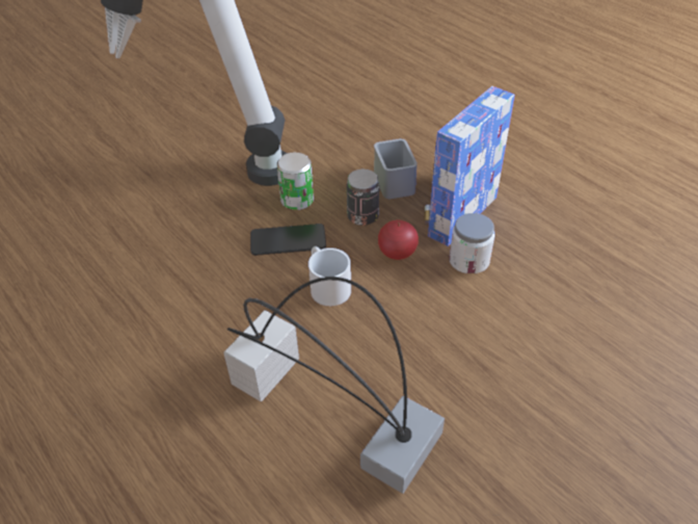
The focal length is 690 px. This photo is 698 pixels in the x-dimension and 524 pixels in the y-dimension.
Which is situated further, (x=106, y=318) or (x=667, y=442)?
(x=106, y=318)

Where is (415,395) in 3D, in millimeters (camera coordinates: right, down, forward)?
(117, 233, 1197)

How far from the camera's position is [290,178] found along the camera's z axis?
4.831 feet

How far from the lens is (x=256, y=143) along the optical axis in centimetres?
152.4

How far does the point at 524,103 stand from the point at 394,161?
1.490ft

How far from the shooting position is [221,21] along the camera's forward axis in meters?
1.335

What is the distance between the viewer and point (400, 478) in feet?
3.417

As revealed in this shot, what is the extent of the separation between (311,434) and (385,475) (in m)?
0.154

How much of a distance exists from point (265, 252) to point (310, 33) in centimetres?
95.7

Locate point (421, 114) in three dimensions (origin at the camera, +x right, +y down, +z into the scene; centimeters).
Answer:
(19.0, -38.6, 179.6)

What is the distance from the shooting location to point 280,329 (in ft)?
3.878

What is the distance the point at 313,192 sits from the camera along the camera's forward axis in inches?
61.09

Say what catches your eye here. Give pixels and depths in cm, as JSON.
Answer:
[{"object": "jar", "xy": [363, 197], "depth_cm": 143.7}, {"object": "bin", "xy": [399, 177], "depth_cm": 152.4}, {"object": "phone", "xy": [287, 239], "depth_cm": 146.4}, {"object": "box", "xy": [468, 161], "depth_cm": 133.3}]

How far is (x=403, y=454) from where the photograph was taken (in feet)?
3.492

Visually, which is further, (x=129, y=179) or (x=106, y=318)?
(x=129, y=179)

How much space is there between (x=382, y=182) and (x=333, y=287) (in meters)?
0.350

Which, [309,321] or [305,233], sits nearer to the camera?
[309,321]

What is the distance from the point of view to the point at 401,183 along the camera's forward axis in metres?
1.538
